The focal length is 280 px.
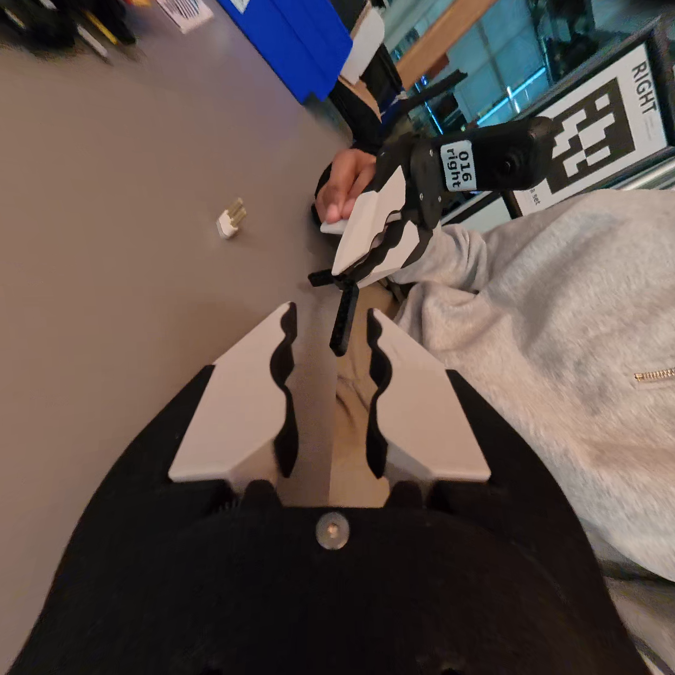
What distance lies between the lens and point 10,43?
141 mm

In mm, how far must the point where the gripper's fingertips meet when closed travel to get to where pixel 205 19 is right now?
392

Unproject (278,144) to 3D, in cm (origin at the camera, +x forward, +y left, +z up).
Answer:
(32.2, 6.7, 21.9)

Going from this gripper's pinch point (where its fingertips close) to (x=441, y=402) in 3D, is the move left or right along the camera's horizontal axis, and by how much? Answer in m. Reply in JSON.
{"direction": "right", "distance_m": 0.030}

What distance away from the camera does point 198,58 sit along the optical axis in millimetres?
267

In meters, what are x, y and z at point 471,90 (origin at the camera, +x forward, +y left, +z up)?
(4.679, -2.210, 4.086)

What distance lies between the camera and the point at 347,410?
31.2 cm

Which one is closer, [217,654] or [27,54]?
[217,654]

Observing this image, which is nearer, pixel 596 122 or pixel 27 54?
pixel 27 54

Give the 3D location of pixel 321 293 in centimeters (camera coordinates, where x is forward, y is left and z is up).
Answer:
(26.4, 1.5, 4.1)

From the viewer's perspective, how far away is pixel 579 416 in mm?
232

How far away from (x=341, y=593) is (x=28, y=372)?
4.97 inches

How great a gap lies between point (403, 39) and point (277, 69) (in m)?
6.315

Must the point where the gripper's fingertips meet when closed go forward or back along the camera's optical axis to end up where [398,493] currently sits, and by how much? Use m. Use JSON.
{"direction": "back", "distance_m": 0.093}

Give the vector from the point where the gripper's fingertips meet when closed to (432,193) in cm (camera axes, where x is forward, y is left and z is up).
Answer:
(9.8, -8.4, 11.3)

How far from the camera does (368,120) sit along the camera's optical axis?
561 mm

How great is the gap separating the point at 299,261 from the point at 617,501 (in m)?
0.284

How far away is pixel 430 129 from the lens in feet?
14.519

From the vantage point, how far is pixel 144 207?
6.35 inches

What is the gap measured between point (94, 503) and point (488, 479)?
83mm

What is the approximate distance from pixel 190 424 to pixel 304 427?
0.382 ft

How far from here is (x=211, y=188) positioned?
20.9 cm

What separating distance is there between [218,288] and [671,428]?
330mm

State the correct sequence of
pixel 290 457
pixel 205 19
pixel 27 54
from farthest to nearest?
pixel 205 19, pixel 27 54, pixel 290 457

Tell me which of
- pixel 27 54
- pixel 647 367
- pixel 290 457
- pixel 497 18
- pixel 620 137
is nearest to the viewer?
pixel 290 457

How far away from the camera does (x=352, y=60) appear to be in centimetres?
42.8

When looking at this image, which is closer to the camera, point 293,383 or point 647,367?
point 293,383
